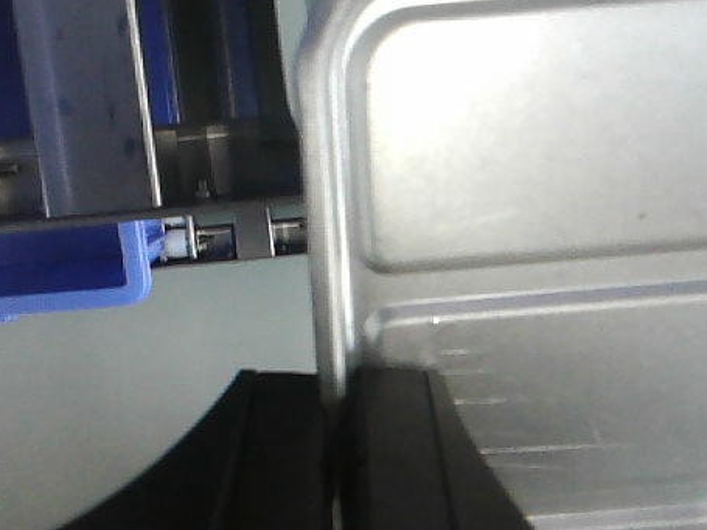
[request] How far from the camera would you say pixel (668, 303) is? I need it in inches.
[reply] 5.1 inches.
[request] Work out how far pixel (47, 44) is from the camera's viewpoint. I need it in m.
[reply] 0.237 metres.
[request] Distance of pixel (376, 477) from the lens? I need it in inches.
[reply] 3.1 inches.
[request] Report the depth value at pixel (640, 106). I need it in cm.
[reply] 11.9 centimetres.
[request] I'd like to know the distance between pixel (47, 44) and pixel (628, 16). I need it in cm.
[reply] 18.6 centimetres.
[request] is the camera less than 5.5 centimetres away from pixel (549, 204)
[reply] No.
